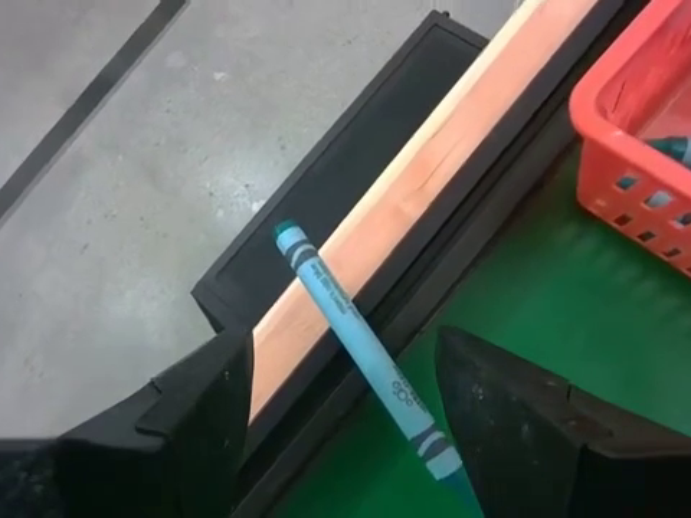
> I'm trying to aim at the blue crayon at [357, 346] — tell me the sideways and up/down shift. Answer in metres. Return JSON. Use signs: + is right and up.
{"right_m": 0.004, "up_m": -0.009}
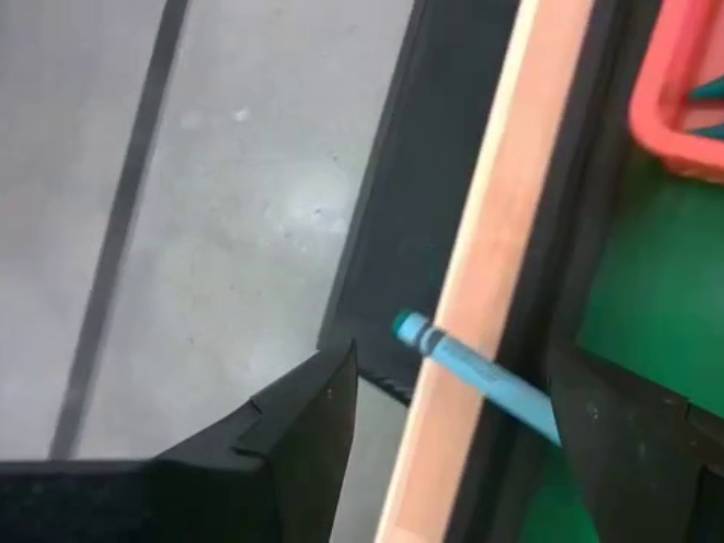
> I'm trying to aim at the orange tray at [708, 144] — tell me the sideways and up/down shift. Answer in metres. Return JSON. Count right and up as positive.
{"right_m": 0.045, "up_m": 0.048}
